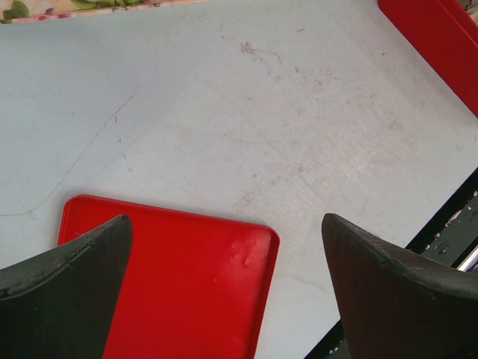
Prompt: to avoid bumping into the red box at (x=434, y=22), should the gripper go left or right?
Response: left

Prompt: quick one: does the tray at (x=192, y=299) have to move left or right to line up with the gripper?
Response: right

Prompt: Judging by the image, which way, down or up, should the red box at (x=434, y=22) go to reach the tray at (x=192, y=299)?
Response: down

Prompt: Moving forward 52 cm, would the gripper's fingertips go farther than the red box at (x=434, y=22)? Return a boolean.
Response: true

